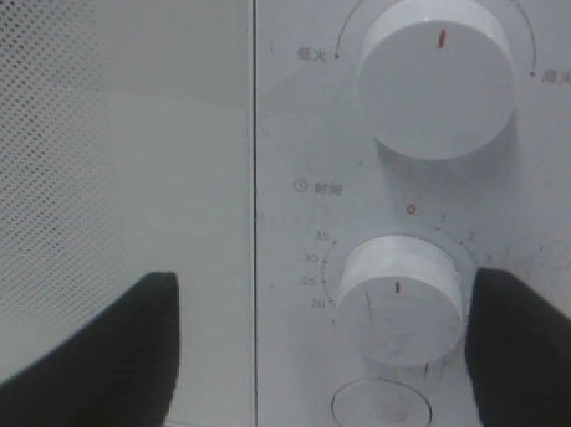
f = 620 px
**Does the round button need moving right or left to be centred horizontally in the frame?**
Left.

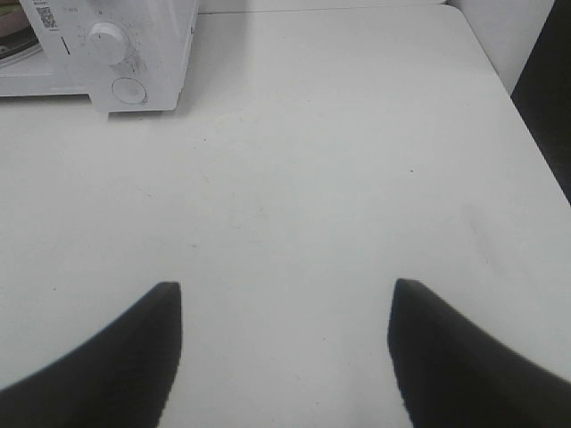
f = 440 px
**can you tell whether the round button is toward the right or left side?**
Left.

